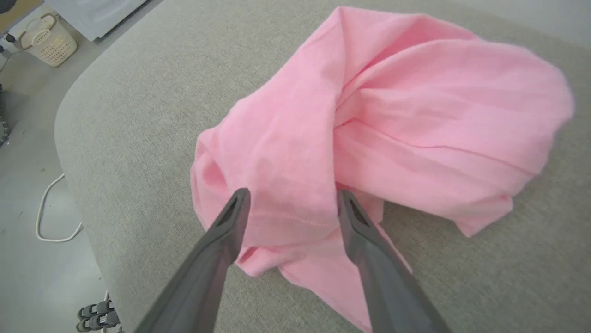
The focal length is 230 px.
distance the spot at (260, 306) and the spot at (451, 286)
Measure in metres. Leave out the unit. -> 0.117
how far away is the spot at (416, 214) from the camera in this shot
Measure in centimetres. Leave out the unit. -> 13.8
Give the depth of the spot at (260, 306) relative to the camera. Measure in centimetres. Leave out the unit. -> 15.4
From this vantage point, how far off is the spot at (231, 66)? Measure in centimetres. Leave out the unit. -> 24.6
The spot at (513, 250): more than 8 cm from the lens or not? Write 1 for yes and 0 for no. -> 1
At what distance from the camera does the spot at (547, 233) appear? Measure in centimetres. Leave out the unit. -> 11.2
